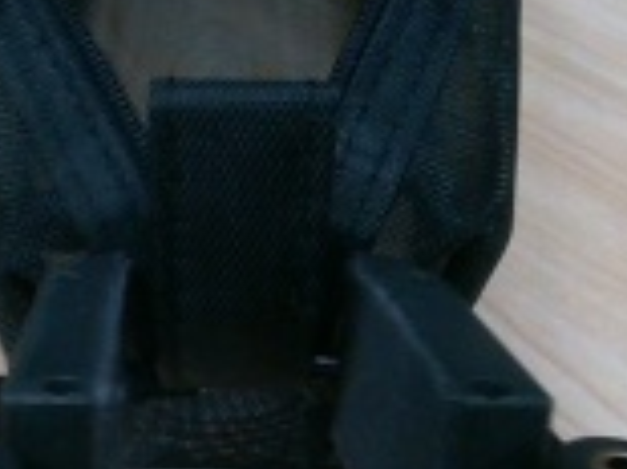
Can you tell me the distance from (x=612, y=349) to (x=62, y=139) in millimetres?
120

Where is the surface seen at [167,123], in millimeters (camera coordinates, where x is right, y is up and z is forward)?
(-14, 11, 84)

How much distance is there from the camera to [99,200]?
0.298ft

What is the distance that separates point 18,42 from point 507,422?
6.3cm

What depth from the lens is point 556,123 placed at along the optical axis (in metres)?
0.21

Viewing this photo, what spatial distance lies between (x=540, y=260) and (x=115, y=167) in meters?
0.12

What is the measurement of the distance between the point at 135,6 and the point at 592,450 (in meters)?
0.18

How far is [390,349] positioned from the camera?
8.4cm

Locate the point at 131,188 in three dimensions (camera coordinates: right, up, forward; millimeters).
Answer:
(-19, 5, 91)

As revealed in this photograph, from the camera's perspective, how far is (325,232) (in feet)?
0.30

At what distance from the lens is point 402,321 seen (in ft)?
0.27

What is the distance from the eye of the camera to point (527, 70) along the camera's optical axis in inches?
8.87

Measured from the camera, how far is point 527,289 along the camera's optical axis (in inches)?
7.16

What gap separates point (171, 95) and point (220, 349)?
0.090 feet

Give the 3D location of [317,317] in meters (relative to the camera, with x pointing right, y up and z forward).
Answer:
(0.000, -0.009, 0.094)

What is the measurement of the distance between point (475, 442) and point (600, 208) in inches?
5.28

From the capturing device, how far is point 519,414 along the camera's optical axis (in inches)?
2.91

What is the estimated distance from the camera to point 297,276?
92 millimetres
